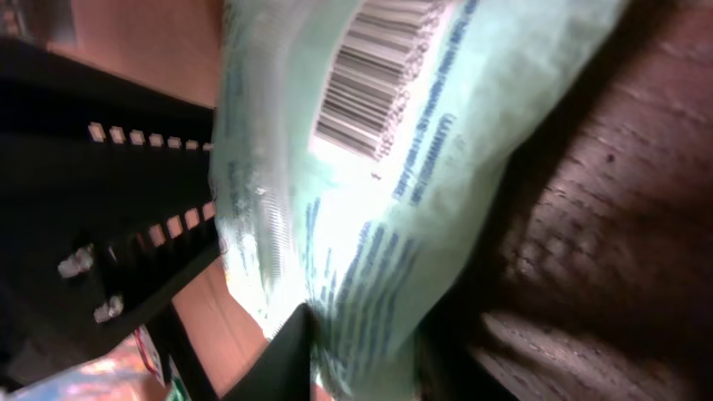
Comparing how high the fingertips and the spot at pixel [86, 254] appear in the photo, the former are lower.
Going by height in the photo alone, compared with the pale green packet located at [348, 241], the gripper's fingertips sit lower.
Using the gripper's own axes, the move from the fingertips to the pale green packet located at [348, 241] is 0.001 m to the left, 0.034 m up and 0.010 m back.
